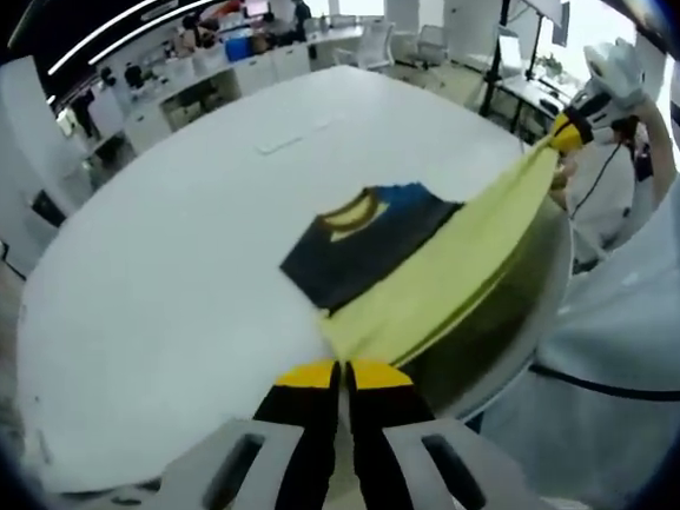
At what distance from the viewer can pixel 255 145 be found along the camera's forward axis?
0.672m

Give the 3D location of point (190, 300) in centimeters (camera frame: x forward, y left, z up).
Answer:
(40.5, 28.1, -8.6)

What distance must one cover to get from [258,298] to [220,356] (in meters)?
0.119

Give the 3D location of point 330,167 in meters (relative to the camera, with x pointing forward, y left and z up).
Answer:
(0.573, 0.022, 0.208)

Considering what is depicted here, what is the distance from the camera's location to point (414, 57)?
8.728ft

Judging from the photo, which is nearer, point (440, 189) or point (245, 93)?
point (440, 189)

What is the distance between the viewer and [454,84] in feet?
9.257

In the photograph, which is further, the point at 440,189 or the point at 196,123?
the point at 196,123

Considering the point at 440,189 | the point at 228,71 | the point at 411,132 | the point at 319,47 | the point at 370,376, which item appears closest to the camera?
the point at 370,376

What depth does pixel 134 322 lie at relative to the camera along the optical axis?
0.383m

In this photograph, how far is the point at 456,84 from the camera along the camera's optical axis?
2.828 metres

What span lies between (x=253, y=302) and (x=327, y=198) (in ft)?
0.843

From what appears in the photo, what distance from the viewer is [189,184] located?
0.605m

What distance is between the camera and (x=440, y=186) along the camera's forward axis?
0.513 m

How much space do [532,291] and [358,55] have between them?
244.2cm

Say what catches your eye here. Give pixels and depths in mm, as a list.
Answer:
- worktop (165, 249): 481 mm

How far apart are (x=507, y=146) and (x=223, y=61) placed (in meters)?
2.460

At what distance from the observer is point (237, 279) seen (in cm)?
42.4
